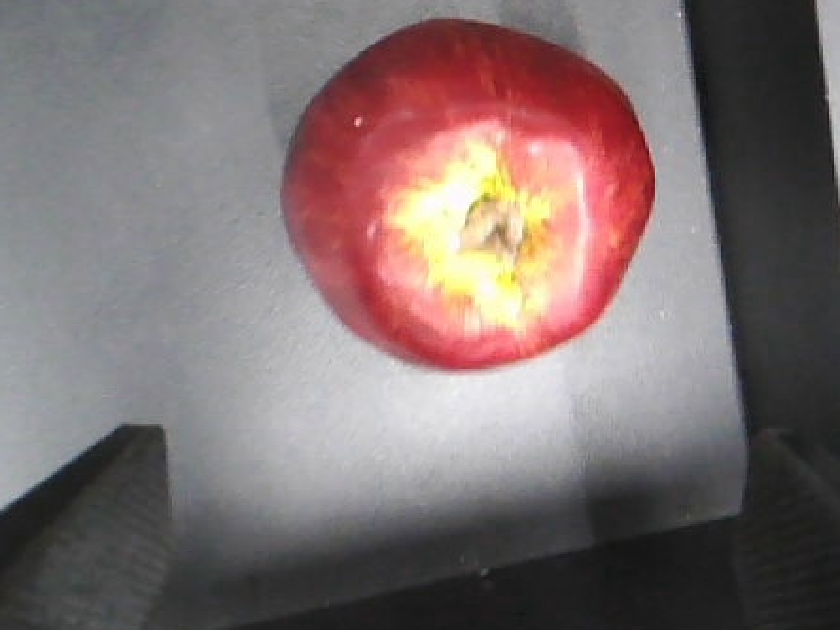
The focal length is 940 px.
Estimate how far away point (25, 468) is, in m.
0.249
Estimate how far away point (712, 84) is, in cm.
23.3
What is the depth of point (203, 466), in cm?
25.3
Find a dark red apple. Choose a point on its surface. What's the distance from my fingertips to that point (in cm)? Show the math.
Where the fingertips would meet: at (467, 494), depth ≈ 12.0 cm
Dark red apple: at (468, 193), depth ≈ 16.8 cm
Forward = object depth − fingertip depth = 16.8 − 12.0 = 4.8 cm
Right of the fingertips ≈ 0.0 cm
Down from the fingertips ≈ -4.2 cm
Total distance = √(forward² + right² + down²) = √(4.8² + 0.0² + (-4.2)²) = 6.4 cm
